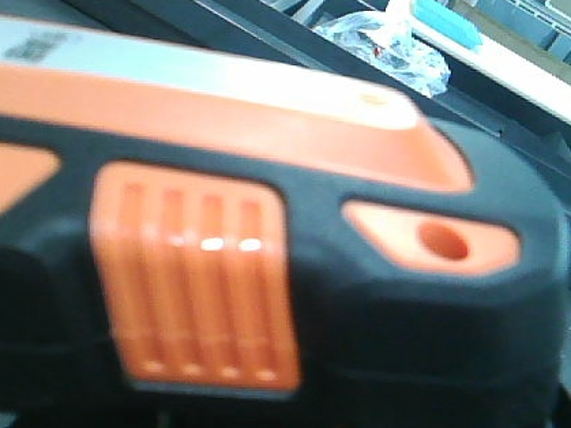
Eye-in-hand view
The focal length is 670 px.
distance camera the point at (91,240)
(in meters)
0.064

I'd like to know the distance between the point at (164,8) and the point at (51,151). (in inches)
28.4

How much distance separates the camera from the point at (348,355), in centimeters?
6.7

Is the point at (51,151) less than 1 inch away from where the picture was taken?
no

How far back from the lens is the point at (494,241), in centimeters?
7.1

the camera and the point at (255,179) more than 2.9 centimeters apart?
yes

